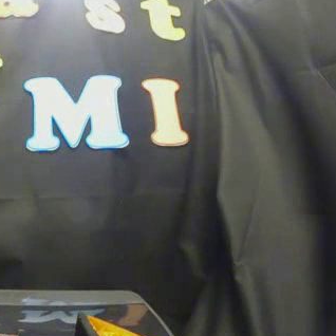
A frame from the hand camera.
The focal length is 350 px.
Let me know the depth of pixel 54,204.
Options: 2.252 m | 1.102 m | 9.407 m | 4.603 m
1.102 m
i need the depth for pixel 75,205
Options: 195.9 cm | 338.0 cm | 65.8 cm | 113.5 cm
113.5 cm
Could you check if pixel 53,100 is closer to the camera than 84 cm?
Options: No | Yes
No
